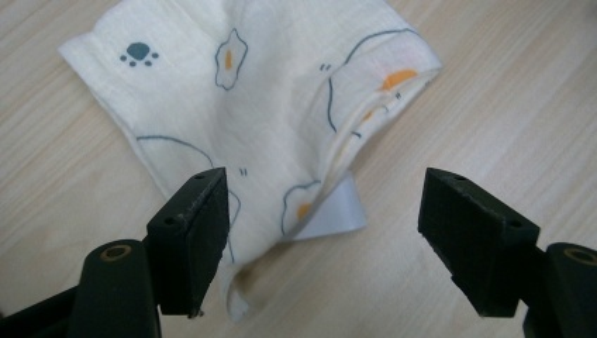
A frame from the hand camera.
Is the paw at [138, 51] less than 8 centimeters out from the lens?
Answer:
no
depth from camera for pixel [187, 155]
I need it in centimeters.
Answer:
15.8 centimeters
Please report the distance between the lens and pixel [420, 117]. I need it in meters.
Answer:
0.165 meters
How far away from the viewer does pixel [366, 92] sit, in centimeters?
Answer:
14.2 centimeters
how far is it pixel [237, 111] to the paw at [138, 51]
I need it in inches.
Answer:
2.5 inches
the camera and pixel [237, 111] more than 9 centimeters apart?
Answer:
yes
